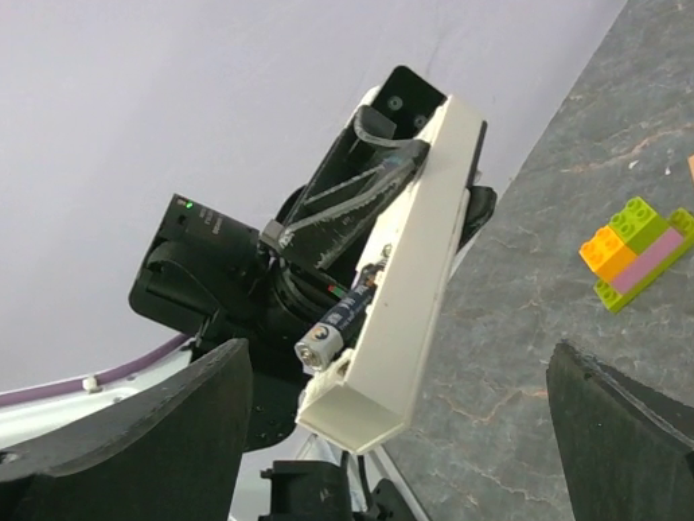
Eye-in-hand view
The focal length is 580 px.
Seen from the camera, the surface at (187, 260) lies at a depth of 12.9 inches.
The vector from the surface at (514, 272) to the surface at (389, 391) has a length of 19.1 inches.
Going straight from the surface at (514, 207) to the surface at (187, 260) covers 17.6 inches.
In camera coordinates, the surface at (514, 207) has a depth of 26.3 inches.
